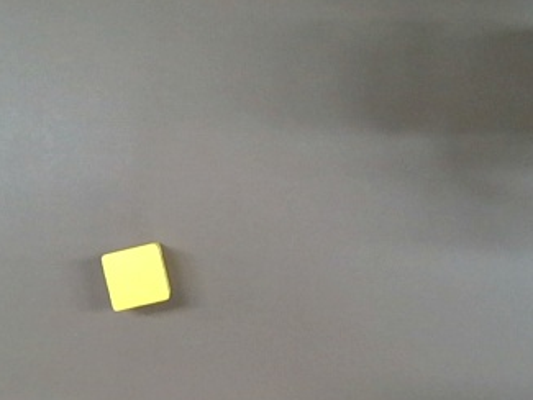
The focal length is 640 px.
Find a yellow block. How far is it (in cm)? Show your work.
Position in the image: (136, 272)
Edge pixels: (106, 284), (165, 270)
Apparent size = √((165 - 106)² + (284 - 270)²) = 61 px
True size ≈ 5.1 cm
Depth = focal length × true size / apparent size = 640 × 5.1 / 61 = 53.5 cm
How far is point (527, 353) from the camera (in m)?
0.583
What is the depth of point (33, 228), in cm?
58.9
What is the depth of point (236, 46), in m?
0.569
